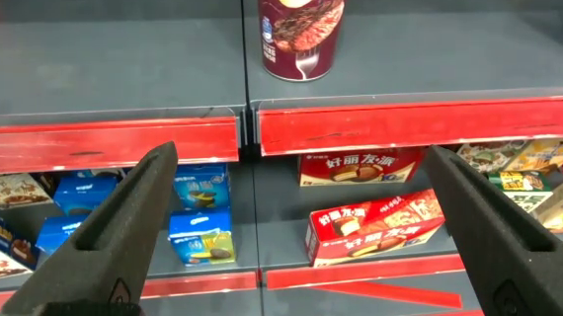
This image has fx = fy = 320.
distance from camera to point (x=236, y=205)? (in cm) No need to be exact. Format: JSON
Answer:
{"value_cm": 59}
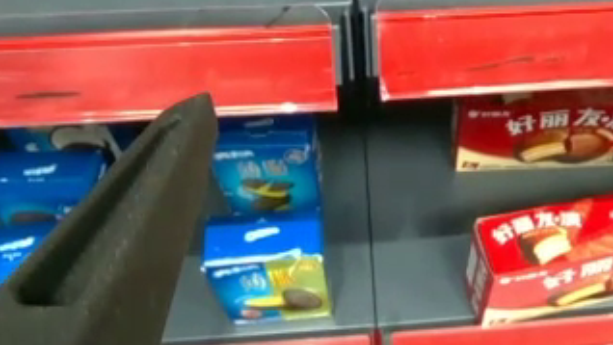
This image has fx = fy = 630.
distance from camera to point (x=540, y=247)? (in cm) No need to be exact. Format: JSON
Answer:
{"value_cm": 46}
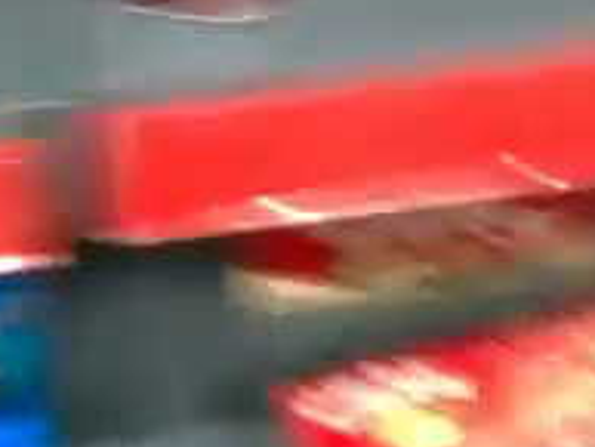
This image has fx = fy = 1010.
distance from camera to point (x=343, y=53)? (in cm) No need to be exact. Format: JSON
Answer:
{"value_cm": 29}
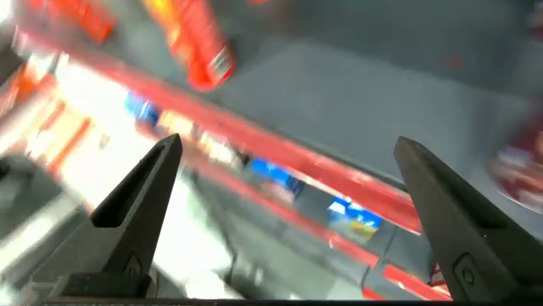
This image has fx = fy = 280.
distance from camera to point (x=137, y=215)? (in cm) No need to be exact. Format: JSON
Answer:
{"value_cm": 8}
